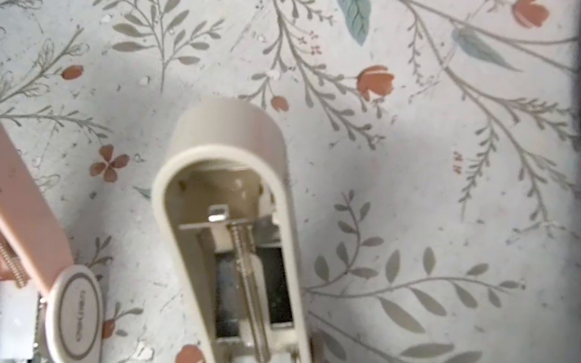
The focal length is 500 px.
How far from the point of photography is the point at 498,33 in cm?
16.2

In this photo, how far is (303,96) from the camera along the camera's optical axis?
161 mm

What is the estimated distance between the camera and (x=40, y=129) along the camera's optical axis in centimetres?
16.6

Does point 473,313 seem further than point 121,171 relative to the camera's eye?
No

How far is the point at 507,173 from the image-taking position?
14.4cm

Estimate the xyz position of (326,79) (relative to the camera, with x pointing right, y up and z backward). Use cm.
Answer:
(1.1, 3.0, -16.2)

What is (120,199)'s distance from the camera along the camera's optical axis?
153 millimetres

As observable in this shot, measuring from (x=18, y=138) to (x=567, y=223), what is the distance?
17.1 cm

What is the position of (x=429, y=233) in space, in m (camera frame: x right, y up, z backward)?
(0.038, -0.014, -0.140)

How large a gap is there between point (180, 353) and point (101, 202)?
0.171 feet

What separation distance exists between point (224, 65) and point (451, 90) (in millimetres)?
73

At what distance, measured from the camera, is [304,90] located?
0.161 meters

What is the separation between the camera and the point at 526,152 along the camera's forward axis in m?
0.146

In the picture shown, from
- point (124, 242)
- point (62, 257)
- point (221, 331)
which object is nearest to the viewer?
point (221, 331)

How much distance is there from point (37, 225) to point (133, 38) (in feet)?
0.279

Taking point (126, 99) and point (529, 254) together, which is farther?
point (126, 99)

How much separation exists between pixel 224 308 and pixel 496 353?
7.2 centimetres

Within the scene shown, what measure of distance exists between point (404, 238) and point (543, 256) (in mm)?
36

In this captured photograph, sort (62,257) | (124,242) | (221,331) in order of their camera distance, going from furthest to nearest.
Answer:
(124,242)
(62,257)
(221,331)

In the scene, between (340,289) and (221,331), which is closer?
(221,331)

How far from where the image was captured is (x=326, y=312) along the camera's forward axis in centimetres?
13.4

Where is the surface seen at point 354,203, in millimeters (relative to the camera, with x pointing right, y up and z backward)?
(18, -6, -145)

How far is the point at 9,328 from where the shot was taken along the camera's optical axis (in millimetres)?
120
